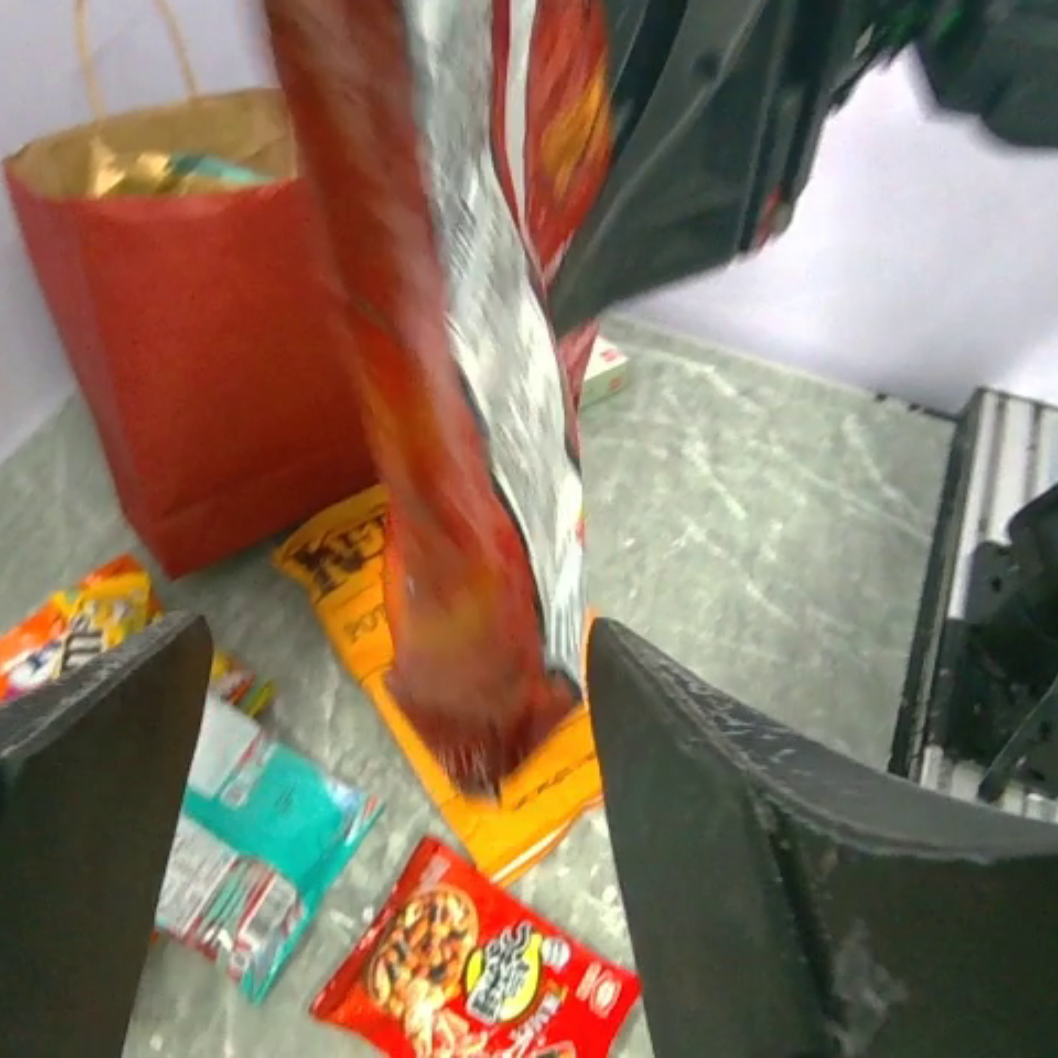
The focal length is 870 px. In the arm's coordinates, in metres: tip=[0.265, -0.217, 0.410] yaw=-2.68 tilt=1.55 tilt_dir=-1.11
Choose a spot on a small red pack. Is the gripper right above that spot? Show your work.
Small red pack: pixel (459, 975)
Going straight down, the gripper lands at: (445, 1027)
Offset right in the image ≈ 0.008 m
Offset up in the image ≈ 0.024 m
Image right, in the arm's axes = (cos(yaw), sin(yaw)) = (cos(-2.68), sin(-2.68)) = (-0.895, -0.445)
Image up, in the arm's axes = (-sin(yaw), cos(yaw)) = (0.445, -0.895)
Move = offset right × image right + offset up × image up = 0.008 × (-0.895, -0.445) + 0.024 × (0.445, -0.895) = (0.004, -0.025) m
Goal = tip + move = (0.265, -0.217) + (0.004, -0.025) = (0.269, -0.242) m
Length of the move = √(0.004² + (-0.025)²) = 0.025 m
Lined up (within 0.02 m)? 0.025 ≥ 0.02, so no
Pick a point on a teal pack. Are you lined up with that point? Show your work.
Teal pack: pixel (272, 827)
Going straight down, the gripper lands at: (445, 1027)
Offset right in the image ≈ -0.100 m
Offset up in the image ≈ 0.100 m
Image right, in the arm's axes = (cos(yaw), sin(yaw)) = (cos(-2.68), sin(-2.68)) = (-0.895, -0.445)
Image up, in the arm's axes = (-sin(yaw), cos(yaw)) = (0.445, -0.895)
Move = offset right × image right + offset up × image up = -0.100 × (-0.895, -0.445) + 0.100 × (0.445, -0.895) = (0.134, -0.045) m
Goal = tip + move = (0.265, -0.217) + (0.134, -0.045) = (0.399, -0.262) m
Length of the move = √(0.134² + (-0.045)²) = 0.141 m
Lined up (within 0.02 m)? 0.141 ≥ 0.02, so no
